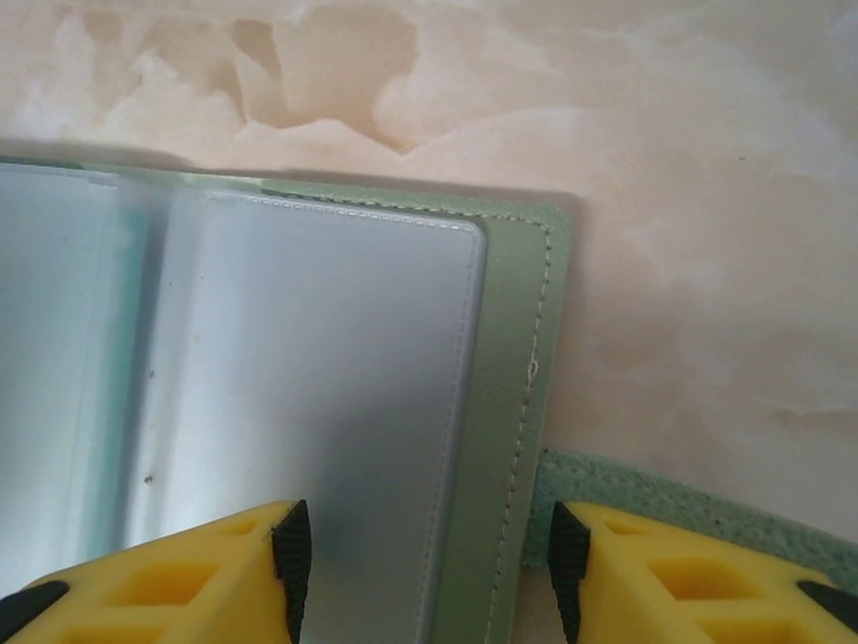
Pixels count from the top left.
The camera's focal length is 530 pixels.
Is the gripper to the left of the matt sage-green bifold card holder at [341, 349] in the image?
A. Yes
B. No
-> B
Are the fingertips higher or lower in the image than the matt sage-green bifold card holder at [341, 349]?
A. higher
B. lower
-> B
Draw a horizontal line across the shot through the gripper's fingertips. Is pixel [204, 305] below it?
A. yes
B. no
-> B
